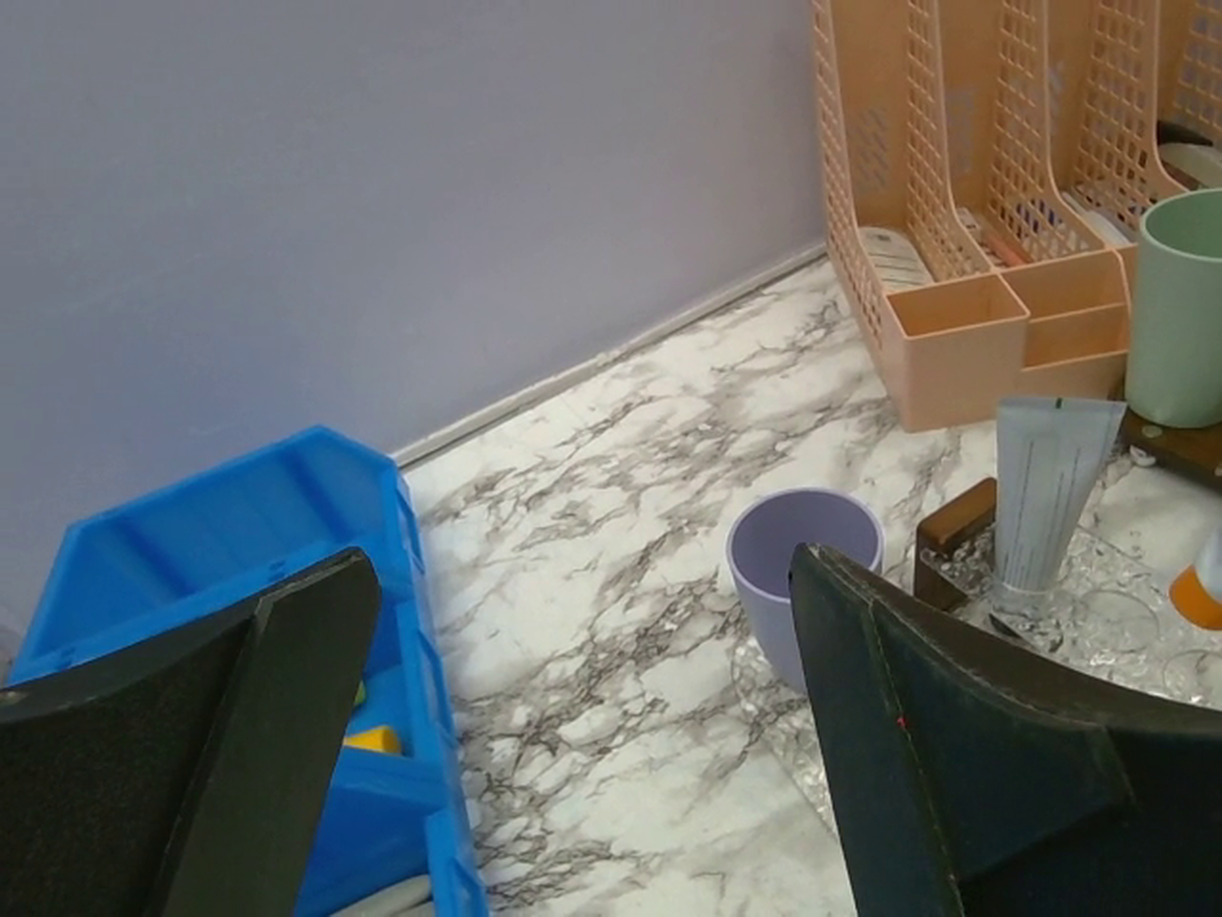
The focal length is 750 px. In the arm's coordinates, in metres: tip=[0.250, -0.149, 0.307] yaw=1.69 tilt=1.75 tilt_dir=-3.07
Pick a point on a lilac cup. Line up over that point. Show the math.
Lilac cup: at (787, 520)
Where the gripper would land: below the picture
Offset right in the picture ≈ 0.058 m
Offset up in the picture ≈ 0.198 m
Picture right, in the arm's axes = (cos(yaw), sin(yaw)) = (cos(1.69), sin(1.69)) = (-0.119, 0.993)
Picture up, in the arm's axes = (-sin(yaw), cos(yaw)) = (-0.993, -0.119)
Move = offset right × picture right + offset up × picture up = 0.058 × (-0.119, 0.993) + 0.198 × (-0.993, -0.119) = (-0.204, 0.034) m
Target = tip + move = (0.250, -0.149) + (-0.204, 0.034) = (0.046, -0.115) m
Length of the move = √((-0.204)² + 0.034²) = 0.207 m
Lined up before the move (within 0.02 m)? 0.207 ≥ 0.02, so no
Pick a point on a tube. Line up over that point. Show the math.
Tube: at (1054, 440)
Where the gripper would land: below the picture
Offset right in the picture ≈ 0.176 m
Offset up in the picture ≈ 0.158 m
Picture right, in the arm's axes = (cos(yaw), sin(yaw)) = (cos(1.69), sin(1.69)) = (-0.119, 0.993)
Picture up, in the arm's axes = (-sin(yaw), cos(yaw)) = (-0.993, -0.119)
Move = offset right × picture right + offset up × picture up = 0.176 × (-0.119, 0.993) + 0.158 × (-0.993, -0.119) = (-0.178, 0.156) m
Target = tip + move = (0.250, -0.149) + (-0.178, 0.156) = (0.072, 0.007) m
Length of the move = √((-0.178)² + 0.156²) = 0.237 m
Lined up before the move (within 0.02 m)? 0.237 ≥ 0.02, so no
